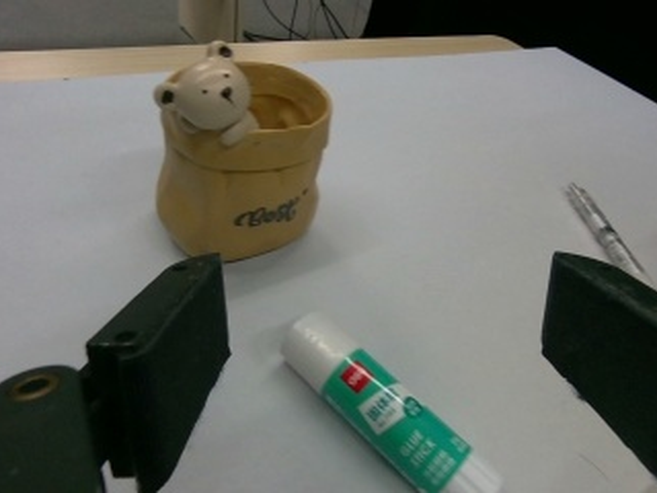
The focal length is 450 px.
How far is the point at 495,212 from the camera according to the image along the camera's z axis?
30.6cm

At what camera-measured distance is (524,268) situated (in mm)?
270

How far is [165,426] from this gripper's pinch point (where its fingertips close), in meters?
0.063

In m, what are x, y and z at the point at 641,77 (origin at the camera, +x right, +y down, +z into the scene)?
(0.585, -0.316, 0.797)

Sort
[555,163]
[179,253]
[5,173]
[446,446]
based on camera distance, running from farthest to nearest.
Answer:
[555,163]
[5,173]
[179,253]
[446,446]

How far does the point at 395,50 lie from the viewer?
55.4 centimetres

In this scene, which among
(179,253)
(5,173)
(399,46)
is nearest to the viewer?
(179,253)

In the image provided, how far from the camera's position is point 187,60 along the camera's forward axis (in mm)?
429

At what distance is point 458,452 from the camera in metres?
0.156

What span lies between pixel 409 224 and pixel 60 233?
0.194 m

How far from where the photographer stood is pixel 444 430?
0.162 m

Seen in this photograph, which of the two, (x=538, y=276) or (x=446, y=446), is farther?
(x=538, y=276)

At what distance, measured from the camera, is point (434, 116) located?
1.302 ft

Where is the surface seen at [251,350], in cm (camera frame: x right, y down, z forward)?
(-3.4, 4.6, 20.0)

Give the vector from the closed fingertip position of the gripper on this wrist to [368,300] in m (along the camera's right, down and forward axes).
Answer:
(0.006, 0.021, 0.119)

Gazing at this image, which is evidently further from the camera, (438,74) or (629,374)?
(438,74)

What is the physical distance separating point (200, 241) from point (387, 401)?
4.49 inches

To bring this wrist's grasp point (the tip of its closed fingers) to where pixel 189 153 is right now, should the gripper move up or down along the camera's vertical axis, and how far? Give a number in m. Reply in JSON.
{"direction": "up", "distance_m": 0.046}

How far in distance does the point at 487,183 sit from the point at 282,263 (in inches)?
7.10

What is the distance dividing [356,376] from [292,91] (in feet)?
0.482

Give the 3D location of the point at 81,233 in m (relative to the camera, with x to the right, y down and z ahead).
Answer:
(-0.126, -0.007, 0.233)

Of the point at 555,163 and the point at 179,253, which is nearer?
the point at 179,253

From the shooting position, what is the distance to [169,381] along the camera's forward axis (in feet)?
0.231

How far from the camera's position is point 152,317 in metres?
0.072

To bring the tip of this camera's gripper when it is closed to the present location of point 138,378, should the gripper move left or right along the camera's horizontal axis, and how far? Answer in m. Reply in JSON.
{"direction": "left", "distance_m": 0.042}

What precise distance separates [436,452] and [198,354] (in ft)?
0.363
